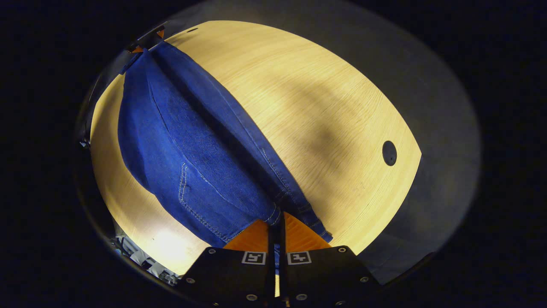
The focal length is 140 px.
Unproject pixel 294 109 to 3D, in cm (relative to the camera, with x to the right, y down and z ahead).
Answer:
(2.7, -7.5, 17.8)

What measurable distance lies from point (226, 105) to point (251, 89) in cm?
4.6

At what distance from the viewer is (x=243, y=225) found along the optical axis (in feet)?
0.472

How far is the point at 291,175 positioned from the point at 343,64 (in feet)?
0.972

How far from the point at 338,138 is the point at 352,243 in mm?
210

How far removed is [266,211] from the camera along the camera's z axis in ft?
0.444

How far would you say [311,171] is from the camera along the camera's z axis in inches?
6.73

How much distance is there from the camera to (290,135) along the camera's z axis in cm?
17.2

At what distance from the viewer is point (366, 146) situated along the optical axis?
19.0cm

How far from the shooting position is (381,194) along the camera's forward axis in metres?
0.186

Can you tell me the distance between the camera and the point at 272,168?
0.162 m

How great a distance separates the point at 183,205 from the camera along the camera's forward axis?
148 millimetres

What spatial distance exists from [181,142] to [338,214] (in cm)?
23.8

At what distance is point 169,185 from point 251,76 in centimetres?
22.1

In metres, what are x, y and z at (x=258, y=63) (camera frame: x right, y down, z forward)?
(-0.027, -0.180, 0.181)

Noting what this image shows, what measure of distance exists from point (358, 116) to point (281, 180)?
0.585 feet

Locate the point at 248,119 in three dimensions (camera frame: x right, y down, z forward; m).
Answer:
(-0.033, -0.055, 0.166)

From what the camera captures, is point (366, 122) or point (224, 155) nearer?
point (224, 155)

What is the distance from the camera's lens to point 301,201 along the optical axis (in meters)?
0.162
